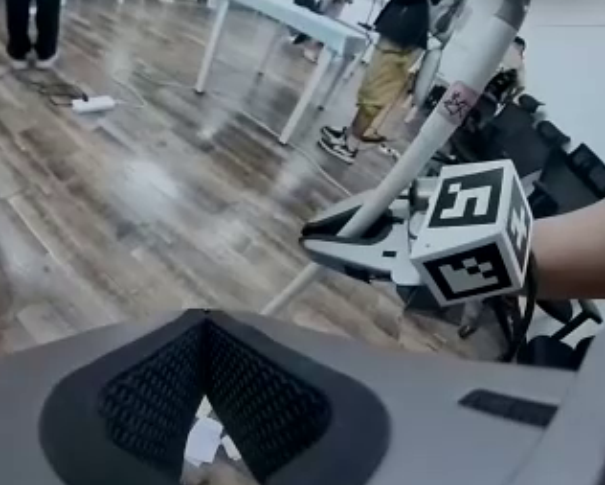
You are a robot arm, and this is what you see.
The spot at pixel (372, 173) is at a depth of 217.0cm.
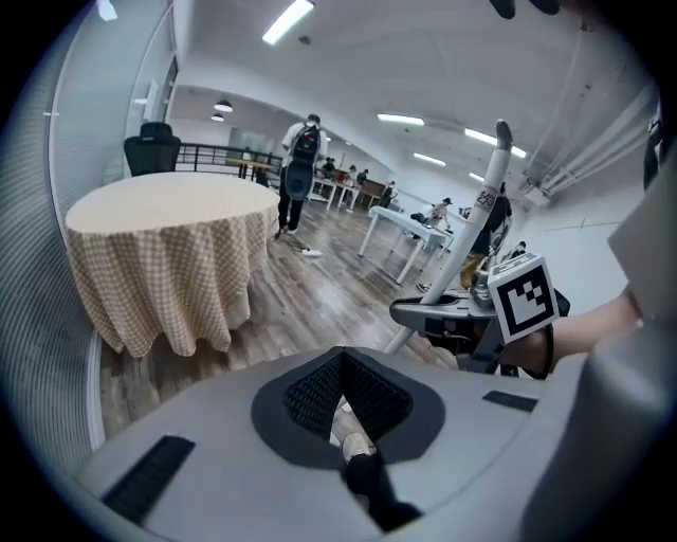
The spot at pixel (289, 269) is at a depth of 151.4cm.
